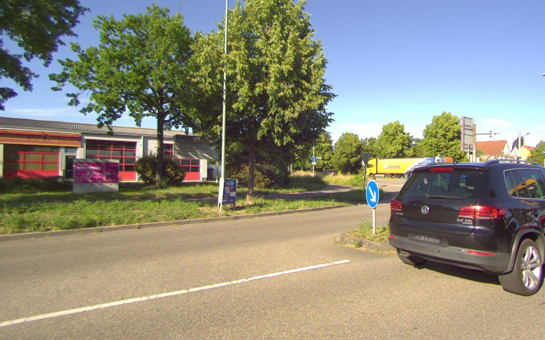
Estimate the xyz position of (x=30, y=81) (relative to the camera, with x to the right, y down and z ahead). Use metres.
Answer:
(-7.67, -2.69, 10.40)

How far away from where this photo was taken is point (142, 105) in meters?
18.3

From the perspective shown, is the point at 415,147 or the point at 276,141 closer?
the point at 276,141

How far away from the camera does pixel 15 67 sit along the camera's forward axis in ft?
30.3

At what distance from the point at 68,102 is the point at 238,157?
10.6m

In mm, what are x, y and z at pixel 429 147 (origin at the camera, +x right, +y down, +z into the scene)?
(30317, -4150, 60808)

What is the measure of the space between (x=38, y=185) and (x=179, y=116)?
26.6ft

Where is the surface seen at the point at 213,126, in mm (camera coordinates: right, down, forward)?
(-2236, -1597, 12207)

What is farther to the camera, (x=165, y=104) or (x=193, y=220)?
(x=165, y=104)

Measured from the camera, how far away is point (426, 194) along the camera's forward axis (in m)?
4.30

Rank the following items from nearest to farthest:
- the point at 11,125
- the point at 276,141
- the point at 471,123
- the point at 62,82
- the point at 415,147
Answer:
the point at 276,141
the point at 62,82
the point at 11,125
the point at 471,123
the point at 415,147

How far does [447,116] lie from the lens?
199 ft

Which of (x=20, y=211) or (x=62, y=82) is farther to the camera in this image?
(x=62, y=82)

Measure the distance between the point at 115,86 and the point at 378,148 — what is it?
61.7 metres

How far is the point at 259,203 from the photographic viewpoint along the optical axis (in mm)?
13108

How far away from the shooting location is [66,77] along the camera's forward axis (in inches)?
713

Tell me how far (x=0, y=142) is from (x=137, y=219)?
73.9 feet

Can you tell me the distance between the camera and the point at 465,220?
3.88 metres

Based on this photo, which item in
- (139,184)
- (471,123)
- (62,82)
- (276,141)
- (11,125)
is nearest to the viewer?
(276,141)

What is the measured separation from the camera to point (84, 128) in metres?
27.3

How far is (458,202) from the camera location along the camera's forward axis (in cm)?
394

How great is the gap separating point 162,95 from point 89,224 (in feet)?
41.4

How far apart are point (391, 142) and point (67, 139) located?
58.2 m
